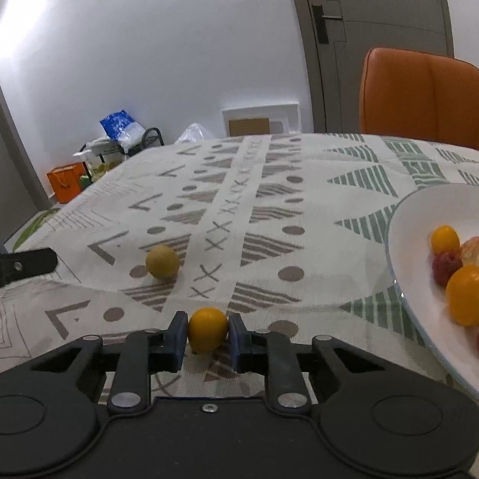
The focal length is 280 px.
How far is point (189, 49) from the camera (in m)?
1.36
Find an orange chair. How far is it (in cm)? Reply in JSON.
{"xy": [426, 99], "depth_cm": 45.5}
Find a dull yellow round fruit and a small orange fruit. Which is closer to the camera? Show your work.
Dull yellow round fruit: at (163, 261), depth ≈ 21.4 cm
Small orange fruit: at (208, 329), depth ≈ 12.7 cm
Depths: 12.7 < 21.4
Closer to the camera: small orange fruit
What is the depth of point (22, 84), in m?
1.81
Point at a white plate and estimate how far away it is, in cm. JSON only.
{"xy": [407, 281], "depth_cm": 12.8}
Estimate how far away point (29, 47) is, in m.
1.54
